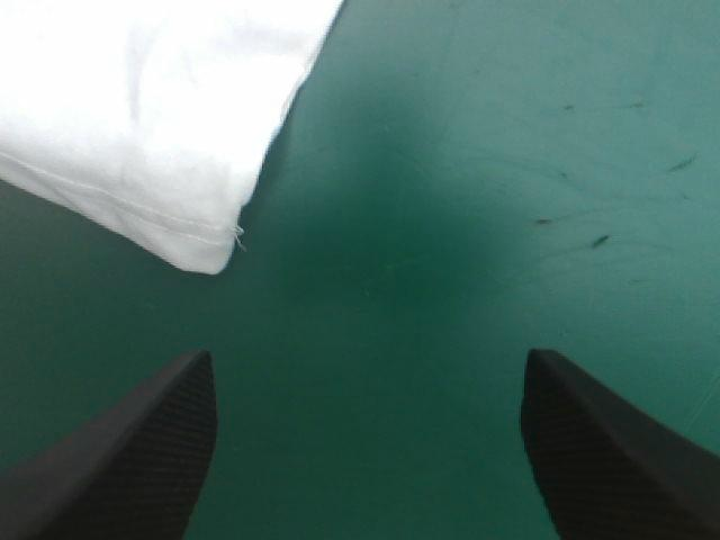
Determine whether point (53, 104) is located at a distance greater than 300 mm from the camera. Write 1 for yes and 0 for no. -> 0
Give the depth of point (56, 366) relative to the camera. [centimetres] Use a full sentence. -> Measured from the camera, point (56, 366) is 18.9 cm away.
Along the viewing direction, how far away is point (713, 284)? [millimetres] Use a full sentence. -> Seen from the camera, point (713, 284) lies at a depth of 176 mm.
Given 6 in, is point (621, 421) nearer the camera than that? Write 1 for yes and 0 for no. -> 1
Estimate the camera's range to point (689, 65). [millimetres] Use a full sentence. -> Looking through the camera, point (689, 65) is about 162 mm away.
